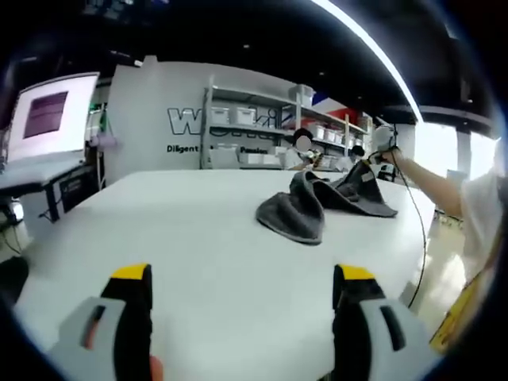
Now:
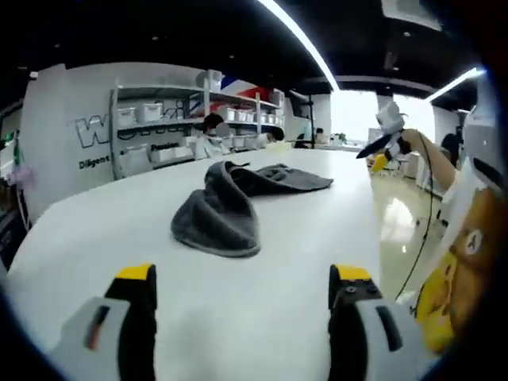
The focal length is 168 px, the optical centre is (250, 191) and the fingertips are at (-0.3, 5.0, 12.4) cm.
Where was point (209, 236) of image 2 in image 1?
[285, 224]
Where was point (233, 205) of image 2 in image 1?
[309, 208]
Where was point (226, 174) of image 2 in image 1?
[306, 182]
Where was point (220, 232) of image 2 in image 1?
[294, 223]
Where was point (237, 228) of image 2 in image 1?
[307, 224]
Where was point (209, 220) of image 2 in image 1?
[289, 212]
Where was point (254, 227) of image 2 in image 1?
[320, 227]
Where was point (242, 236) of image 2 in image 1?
[309, 230]
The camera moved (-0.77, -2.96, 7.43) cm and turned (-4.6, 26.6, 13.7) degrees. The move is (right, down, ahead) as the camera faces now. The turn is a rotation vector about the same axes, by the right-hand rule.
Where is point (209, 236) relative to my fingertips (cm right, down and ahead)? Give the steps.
Match in image 1: (285, 224)
Lens distortion: small
Without the rotation = (285, 224) rotated by (4.6, -26.6, -13.7) degrees = (212, 210)
Shift in y = 210 − 236 = -26 px
Pixels from centre = 210 − 191 = 19 px
Depth = (focal length × move down − pixels from centre × move ahead) ÷ shift = (168 × (-2.96) − 19 × 7.43) ÷ (-26) = (-497.28 − 141.17) ÷ (-26) = -638.45 ÷ (-26) = 24.6 cm
Right of the camera ≈ -6.3 cm
Down from the camera ≈ 7.0 cm
Offset = (right, down, depth) − fingertips = (-6.3, 7.0, 24.6) − (-0.3, 5.0, 12.4) = (-6.0, 2.0, 12.2) cm
Between the fingers? no
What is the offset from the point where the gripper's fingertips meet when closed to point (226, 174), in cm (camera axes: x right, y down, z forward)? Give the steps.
Match in image 1: (306, 182)
Lens distortion: small
Without the rotation = (306, 182) rotated by (4.6, -26.6, -13.7) degrees = (221, 165)
Shift in y = 165 − 174 = -9 px, too small to triangulate
Depth ≈ 33.9 cm
Right of the camera ≈ -5.0 cm
Down from the camera ≈ -3.5 cm
Offset = (right, down, depth) − fingertips = (-5.0, -3.5, 33.9) − (-0.3, 5.0, 12.4) = (-4.7, -8.5, 21.5) cm
Between the fingers? no
